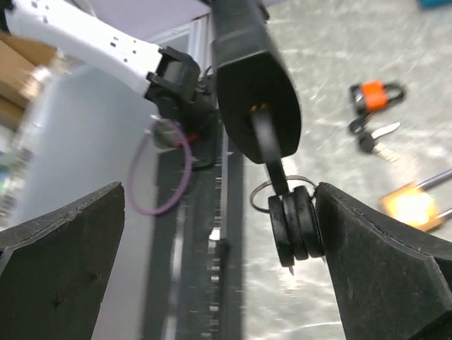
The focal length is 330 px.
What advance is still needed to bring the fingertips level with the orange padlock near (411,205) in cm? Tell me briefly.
Estimated 11.7 cm.
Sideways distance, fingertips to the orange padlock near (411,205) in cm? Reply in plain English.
21.6 cm right to line up with the orange padlock near (411,205).
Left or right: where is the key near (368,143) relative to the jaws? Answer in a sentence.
Pretty sure it's right.
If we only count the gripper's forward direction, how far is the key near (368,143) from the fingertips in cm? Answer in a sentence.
That'd be 21.4 cm.
